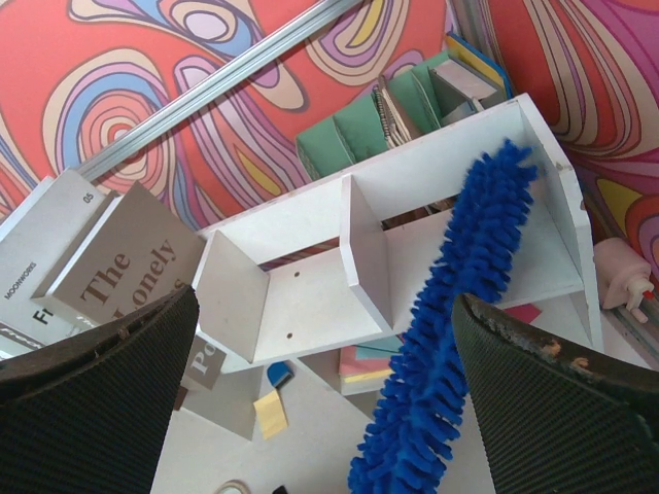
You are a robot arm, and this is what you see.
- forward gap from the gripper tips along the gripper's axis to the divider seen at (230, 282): 0.214 m
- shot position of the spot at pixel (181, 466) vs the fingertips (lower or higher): lower
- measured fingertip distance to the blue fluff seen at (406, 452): 0.200 m
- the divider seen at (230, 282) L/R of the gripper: left
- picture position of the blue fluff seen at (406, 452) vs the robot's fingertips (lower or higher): lower
